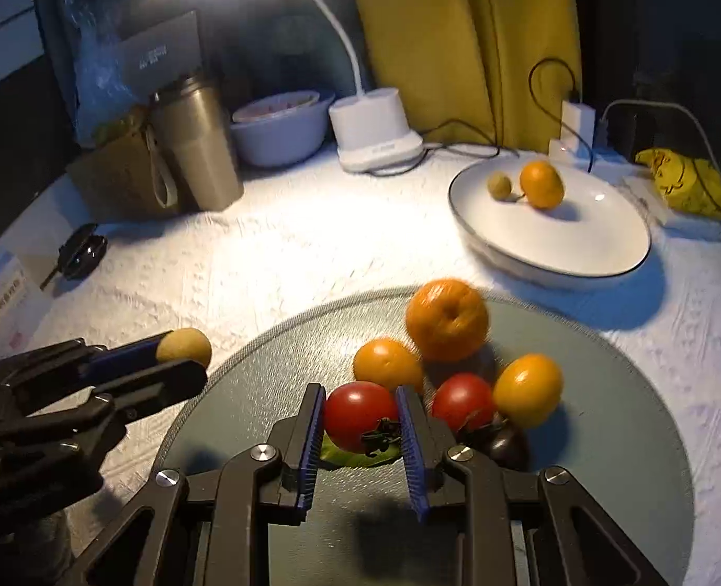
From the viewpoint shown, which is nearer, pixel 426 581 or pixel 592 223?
pixel 426 581

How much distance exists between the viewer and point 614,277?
0.156 metres

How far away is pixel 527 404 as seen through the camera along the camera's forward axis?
122mm

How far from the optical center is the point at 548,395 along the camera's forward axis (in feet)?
0.399

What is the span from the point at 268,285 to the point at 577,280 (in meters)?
0.220

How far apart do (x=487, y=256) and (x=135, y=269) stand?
35.2cm

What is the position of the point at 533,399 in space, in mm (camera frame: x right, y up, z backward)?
(77, -46, -122)

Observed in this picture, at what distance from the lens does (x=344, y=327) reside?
0.666 ft

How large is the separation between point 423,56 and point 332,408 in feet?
1.288

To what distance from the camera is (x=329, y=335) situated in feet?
0.655

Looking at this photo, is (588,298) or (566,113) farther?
(566,113)

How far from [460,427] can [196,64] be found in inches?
21.52

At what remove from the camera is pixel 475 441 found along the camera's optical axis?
0.393ft

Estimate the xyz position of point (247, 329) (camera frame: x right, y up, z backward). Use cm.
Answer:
(-8.0, -2.5, -21.7)

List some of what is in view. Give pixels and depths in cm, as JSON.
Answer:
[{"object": "white plate", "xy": [573, 257], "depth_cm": 20.6}, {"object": "grey round mat", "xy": [599, 436], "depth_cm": 12.0}, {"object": "red tomato", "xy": [358, 415], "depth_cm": 10.1}, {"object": "oranges", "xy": [445, 318], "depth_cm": 15.1}]

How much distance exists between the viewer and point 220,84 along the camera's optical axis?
0.381 m

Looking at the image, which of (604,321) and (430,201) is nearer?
(604,321)

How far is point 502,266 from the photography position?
0.201m
